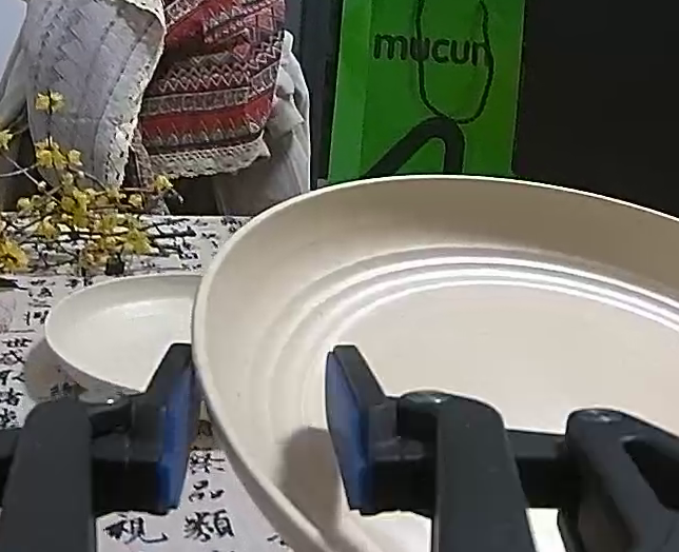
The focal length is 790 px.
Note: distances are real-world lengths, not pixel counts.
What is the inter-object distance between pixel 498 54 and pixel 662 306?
599mm

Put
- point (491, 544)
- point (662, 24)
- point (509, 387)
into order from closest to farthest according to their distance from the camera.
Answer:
point (491, 544), point (509, 387), point (662, 24)

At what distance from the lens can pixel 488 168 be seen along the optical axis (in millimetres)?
826

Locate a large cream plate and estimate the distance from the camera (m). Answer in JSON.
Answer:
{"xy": [497, 311], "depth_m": 0.221}

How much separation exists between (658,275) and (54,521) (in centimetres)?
21.7

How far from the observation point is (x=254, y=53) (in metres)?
1.31

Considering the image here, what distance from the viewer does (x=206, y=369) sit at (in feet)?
0.46

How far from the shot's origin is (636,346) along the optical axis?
0.723 ft

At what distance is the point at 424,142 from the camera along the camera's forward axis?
795mm

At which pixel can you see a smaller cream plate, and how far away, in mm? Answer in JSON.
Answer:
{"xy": [122, 332], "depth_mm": 536}

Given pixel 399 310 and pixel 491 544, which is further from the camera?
pixel 399 310

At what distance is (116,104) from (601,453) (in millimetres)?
1130

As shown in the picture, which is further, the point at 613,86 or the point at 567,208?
the point at 613,86

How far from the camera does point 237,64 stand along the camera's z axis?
1.29m

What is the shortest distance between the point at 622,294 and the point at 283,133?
1.20 m

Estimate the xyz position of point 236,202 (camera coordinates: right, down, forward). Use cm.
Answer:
(-19.0, -13.5, 144.9)

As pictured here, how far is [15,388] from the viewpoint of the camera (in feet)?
1.50

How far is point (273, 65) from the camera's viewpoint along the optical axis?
1338 mm

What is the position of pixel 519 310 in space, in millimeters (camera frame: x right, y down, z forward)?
(52, 11, 223)
